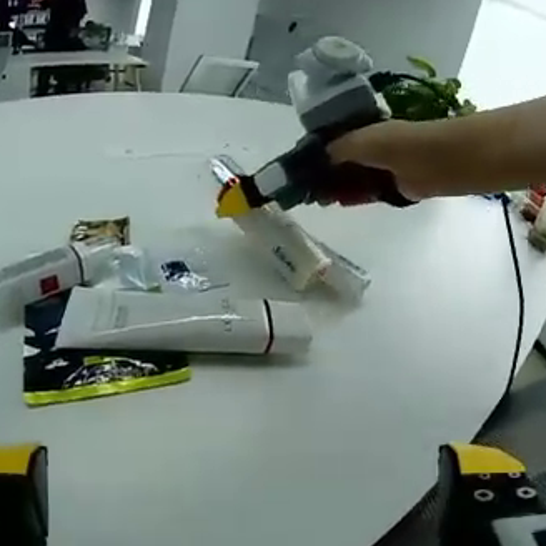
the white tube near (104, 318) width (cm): 4.1
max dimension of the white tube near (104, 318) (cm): 18.8
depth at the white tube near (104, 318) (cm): 24.4
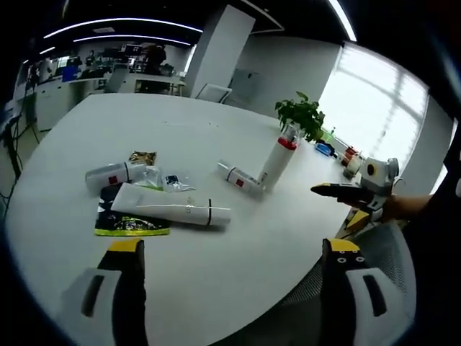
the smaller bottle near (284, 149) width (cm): 4.3
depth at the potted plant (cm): 86.1
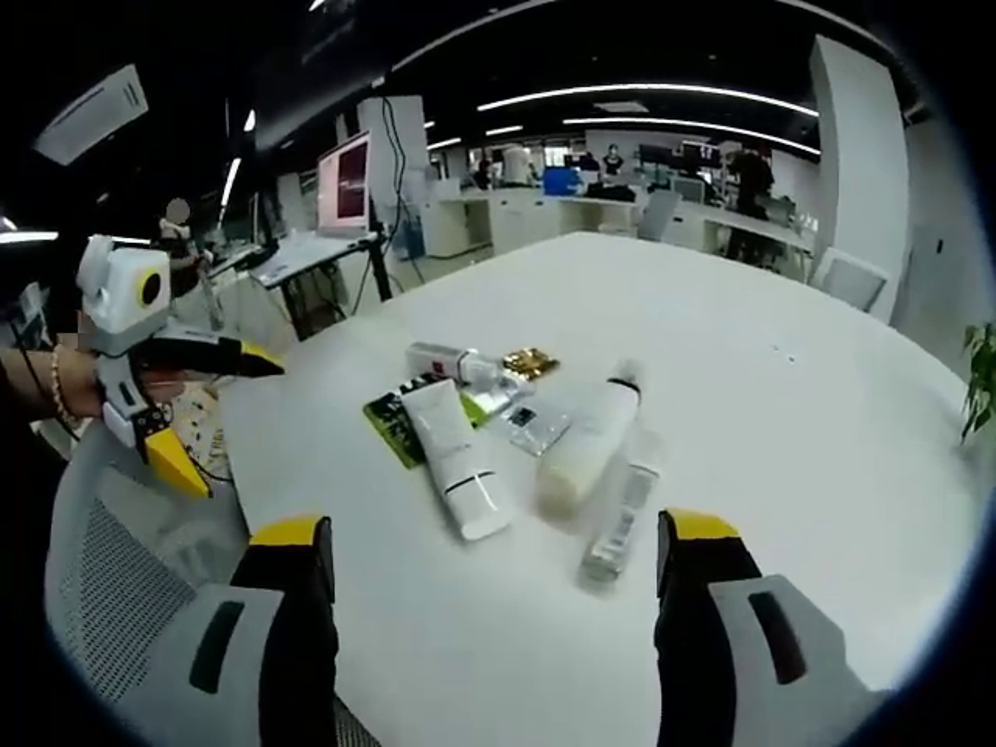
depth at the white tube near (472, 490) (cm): 22.1
